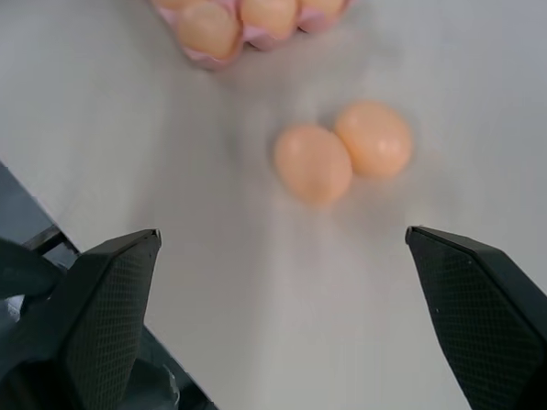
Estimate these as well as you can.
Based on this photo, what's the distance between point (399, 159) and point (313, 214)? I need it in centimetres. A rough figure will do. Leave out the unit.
5
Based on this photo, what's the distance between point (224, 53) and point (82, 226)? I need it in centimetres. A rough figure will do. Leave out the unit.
13
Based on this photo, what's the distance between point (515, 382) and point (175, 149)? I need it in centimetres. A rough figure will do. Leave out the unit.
20
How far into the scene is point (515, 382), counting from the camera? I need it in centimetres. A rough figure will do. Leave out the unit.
6
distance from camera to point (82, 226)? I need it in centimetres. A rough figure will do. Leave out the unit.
20
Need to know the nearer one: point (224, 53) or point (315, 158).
point (315, 158)
